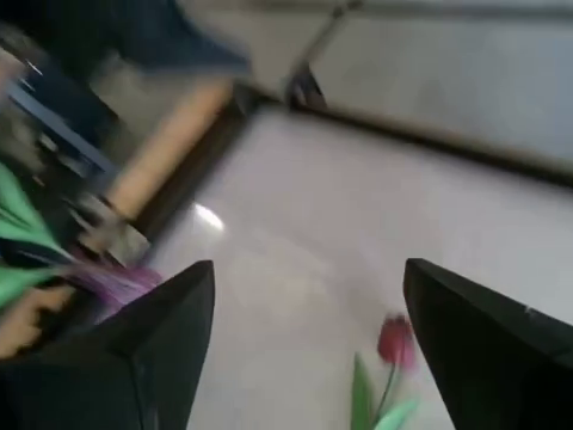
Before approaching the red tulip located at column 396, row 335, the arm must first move 10.6 cm right and 17.5 cm down.
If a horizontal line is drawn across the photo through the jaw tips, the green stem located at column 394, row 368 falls below it.
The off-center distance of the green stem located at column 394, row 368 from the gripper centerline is 10.5 cm right.
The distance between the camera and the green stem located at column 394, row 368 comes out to 35.8 cm.
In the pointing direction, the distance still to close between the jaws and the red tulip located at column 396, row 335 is 19.6 cm.
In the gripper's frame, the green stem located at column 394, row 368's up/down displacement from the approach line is 20.7 cm down.
